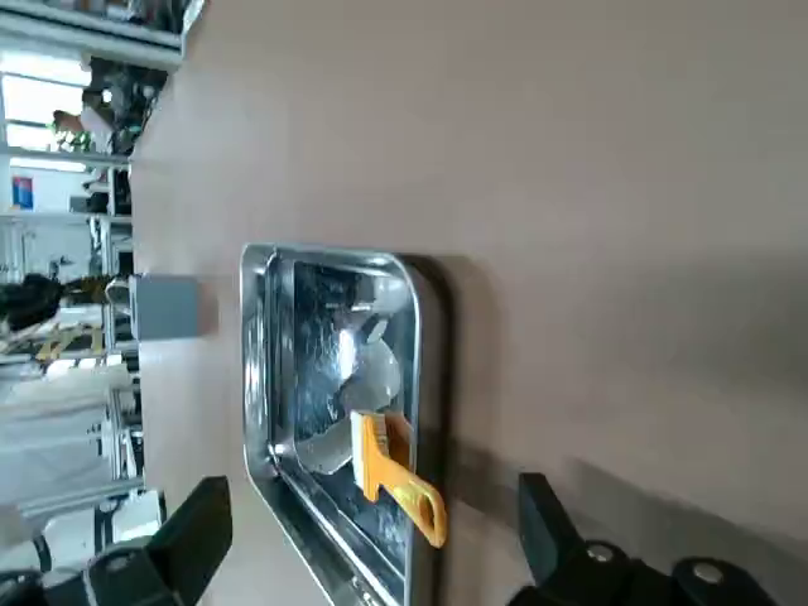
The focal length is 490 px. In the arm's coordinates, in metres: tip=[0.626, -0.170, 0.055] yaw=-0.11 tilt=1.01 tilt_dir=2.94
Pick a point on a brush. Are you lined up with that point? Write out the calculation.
Brush: pixel (393, 480)
Spot straight below the gripper: (509, 444)
Offset right in the picture: about -0.047 m
Offset up in the picture: about -0.024 m
Picture right, in the arm's axes = (cos(yaw), sin(yaw)) = (cos(-0.11), sin(-0.11)) = (0.994, -0.110)
Picture up, in the arm's axes = (-sin(yaw), cos(yaw)) = (0.110, 0.994)
Move = offset right * picture right + offset up * picture up = -0.047 * (0.994, -0.110) + (-0.024) * (0.110, 0.994) = (-0.049, -0.019) m
New position = tip + move = (0.626, -0.170) + (-0.049, -0.019) = (0.577, -0.189) m
Distance to move = sqrt((-0.049)^2 + (-0.019)^2) = 0.053 m
Lined up (within 0.02 m)? 0.053 >= 0.02, so no
